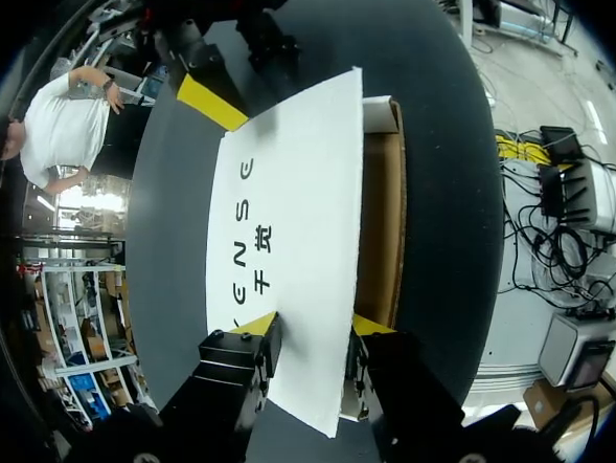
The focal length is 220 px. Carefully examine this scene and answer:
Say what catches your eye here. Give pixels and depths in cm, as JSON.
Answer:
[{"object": "dark tabletop", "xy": [437, 188], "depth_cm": 13.0}]

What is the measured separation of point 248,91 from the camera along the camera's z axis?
0.763 ft

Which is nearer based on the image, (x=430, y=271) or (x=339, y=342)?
(x=339, y=342)

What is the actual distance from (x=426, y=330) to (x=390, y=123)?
145 millimetres

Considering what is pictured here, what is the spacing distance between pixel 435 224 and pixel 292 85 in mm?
195

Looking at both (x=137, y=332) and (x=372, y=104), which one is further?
(x=137, y=332)

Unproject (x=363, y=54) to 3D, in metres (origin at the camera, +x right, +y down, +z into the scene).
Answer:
(0.053, -0.174, 0.161)

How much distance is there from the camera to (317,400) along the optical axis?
98 mm

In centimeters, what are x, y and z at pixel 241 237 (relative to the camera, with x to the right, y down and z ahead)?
(-4.5, 0.4, 14.5)

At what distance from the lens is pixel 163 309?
31.2cm

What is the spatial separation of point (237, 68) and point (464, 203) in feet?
1.112

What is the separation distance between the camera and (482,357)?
102 millimetres

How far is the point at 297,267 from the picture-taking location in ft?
0.370

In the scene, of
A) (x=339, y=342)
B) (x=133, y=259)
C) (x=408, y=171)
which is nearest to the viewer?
(x=339, y=342)

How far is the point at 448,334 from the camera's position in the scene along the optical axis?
0.389ft

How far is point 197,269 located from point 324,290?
0.706 feet

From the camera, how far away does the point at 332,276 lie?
0.326 ft

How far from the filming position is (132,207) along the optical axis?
0.432m
